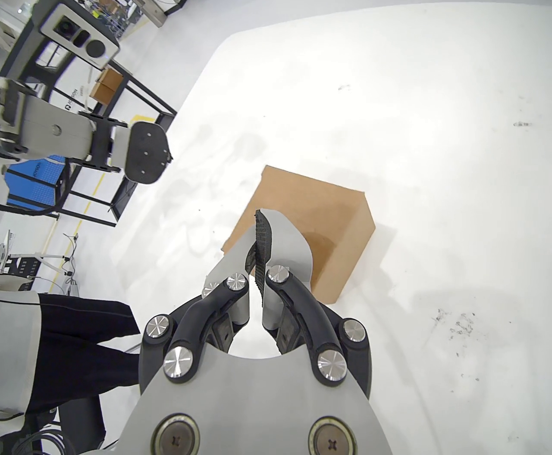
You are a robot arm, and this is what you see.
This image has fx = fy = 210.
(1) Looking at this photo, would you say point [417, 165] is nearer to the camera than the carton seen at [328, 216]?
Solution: no
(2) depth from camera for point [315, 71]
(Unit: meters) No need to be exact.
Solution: 0.28 meters
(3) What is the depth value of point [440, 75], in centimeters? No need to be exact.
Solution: 18 centimeters
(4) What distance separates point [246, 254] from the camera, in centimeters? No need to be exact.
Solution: 10 centimeters
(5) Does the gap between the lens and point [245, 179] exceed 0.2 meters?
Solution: yes
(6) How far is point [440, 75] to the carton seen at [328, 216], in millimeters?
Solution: 203 millimeters
